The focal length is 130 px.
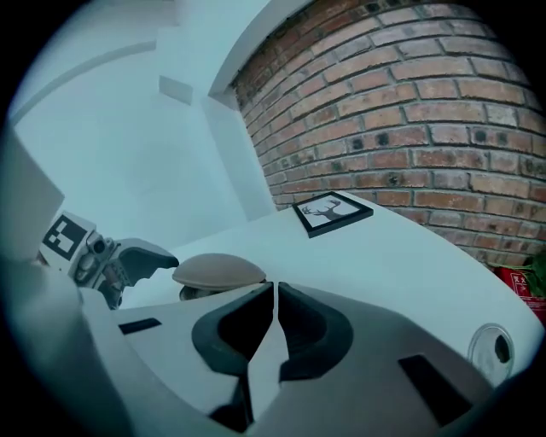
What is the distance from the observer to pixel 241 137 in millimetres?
625

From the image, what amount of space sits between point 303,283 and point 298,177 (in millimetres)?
481

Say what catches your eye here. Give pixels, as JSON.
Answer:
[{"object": "case", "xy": [219, 270]}]

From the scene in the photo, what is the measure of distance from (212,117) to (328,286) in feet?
2.652

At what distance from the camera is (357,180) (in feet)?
1.240

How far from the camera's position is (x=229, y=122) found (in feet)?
1.884

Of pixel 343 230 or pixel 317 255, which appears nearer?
pixel 317 255

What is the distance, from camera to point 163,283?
10.51 inches

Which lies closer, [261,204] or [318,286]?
[318,286]

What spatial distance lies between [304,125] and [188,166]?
594mm

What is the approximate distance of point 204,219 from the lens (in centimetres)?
66.3

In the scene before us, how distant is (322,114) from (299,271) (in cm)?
47.4

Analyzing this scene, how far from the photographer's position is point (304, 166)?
1.642ft

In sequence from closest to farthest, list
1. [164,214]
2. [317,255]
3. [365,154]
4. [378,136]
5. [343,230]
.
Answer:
1. [317,255]
2. [343,230]
3. [378,136]
4. [365,154]
5. [164,214]

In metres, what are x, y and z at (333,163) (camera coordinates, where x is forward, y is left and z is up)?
(0.410, -0.212, 0.195)

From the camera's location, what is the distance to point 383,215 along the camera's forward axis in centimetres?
22.1

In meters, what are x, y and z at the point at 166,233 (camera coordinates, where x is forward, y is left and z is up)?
(0.551, 0.552, -0.077)

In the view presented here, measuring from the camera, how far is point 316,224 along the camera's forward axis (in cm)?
27.3
